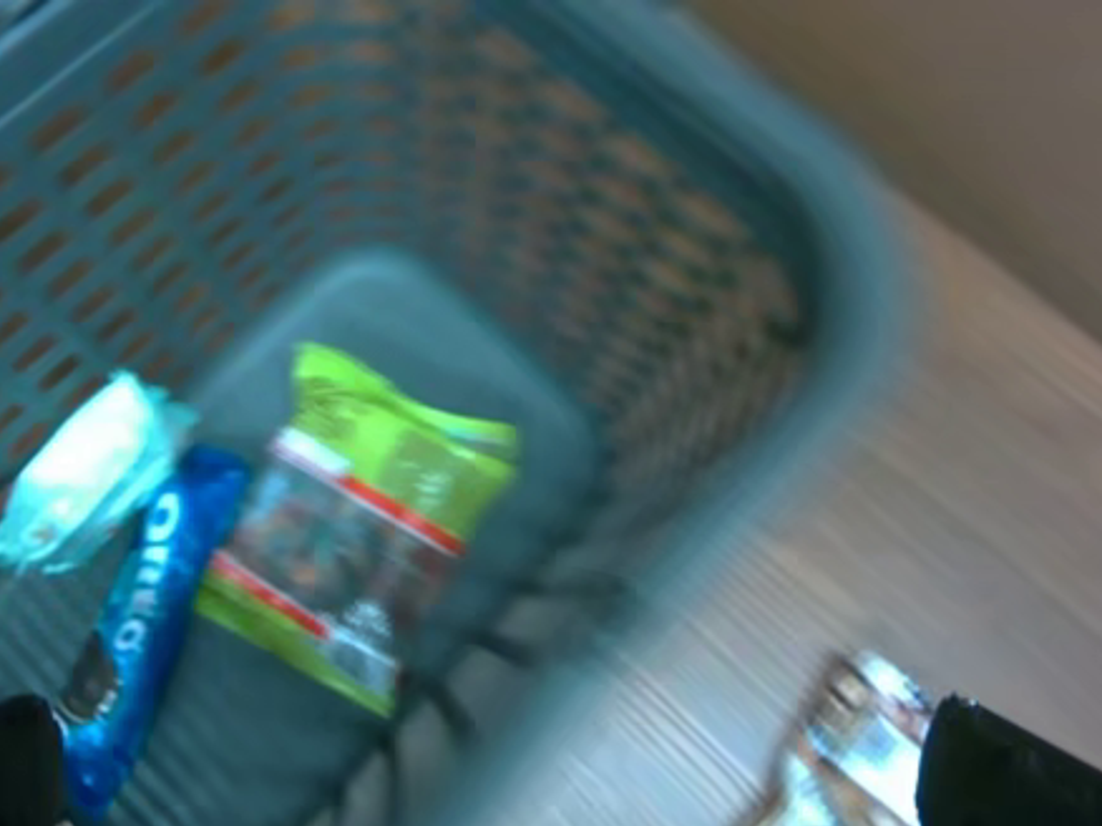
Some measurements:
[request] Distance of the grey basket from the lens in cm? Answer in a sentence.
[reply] The z-distance from the camera to the grey basket is 40.0 centimetres.
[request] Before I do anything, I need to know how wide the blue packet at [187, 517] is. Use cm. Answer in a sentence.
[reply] The estimated width of the blue packet at [187, 517] is 4.4 centimetres.
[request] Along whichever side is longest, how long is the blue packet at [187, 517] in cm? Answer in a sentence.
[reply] From one end to the other, the blue packet at [187, 517] is roughly 19.1 centimetres.
